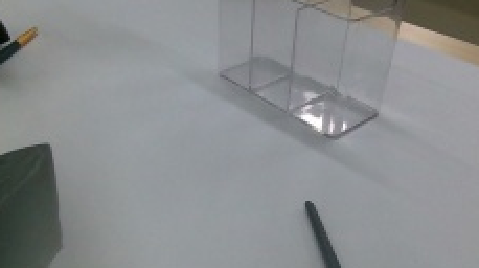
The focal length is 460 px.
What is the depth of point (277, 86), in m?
0.333
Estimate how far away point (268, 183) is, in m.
0.272
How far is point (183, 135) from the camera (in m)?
0.313
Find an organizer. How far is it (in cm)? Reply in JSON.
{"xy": [312, 7], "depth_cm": 28.1}
